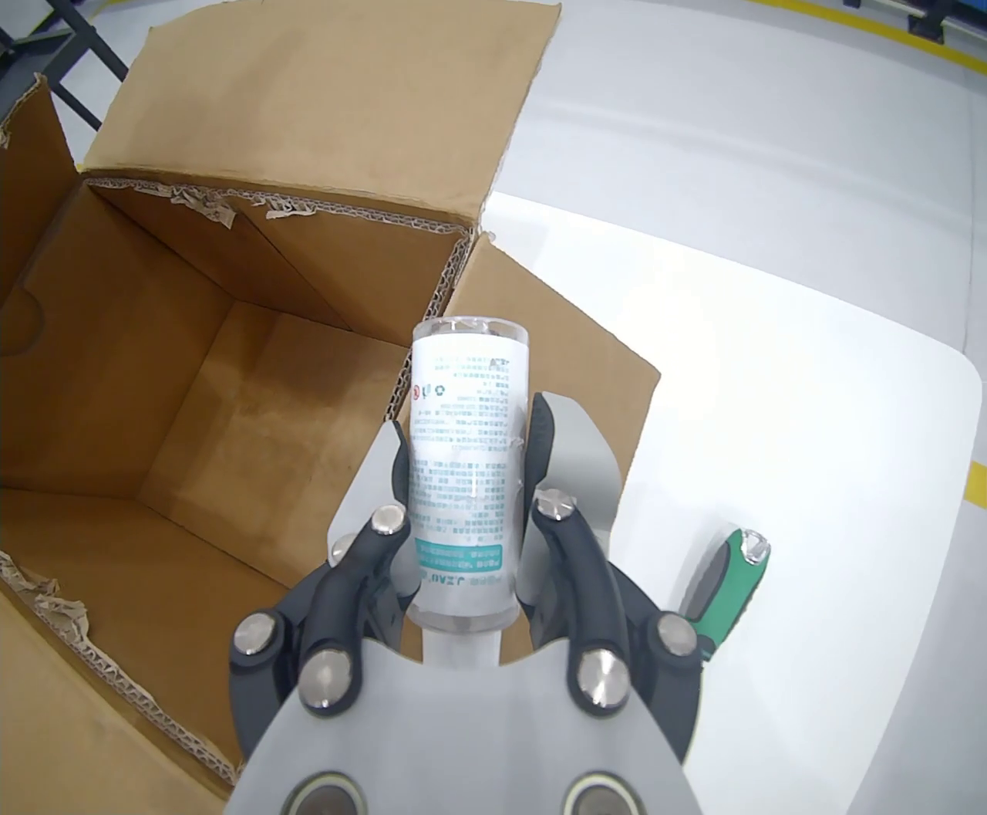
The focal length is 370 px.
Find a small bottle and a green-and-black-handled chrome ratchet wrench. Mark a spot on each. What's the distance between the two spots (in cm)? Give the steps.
Small bottle: at (467, 394), depth: about 10.0 cm
Green-and-black-handled chrome ratchet wrench: at (725, 590), depth: about 21.7 cm
Offset in the image plane: about 18.7 cm
Depth offset = 21.7 - 10.0 = 11.7 cm
Total distance = sqrt(offset in the image plane^2 + depth offset^2) = sqrt(18.7^2 + 11.7^2) = 22.1 cm
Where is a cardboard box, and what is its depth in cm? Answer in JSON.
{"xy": [213, 304], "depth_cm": 35.1}
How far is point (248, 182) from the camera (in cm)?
18.1
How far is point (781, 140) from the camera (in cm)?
102.7
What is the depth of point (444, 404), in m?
0.101
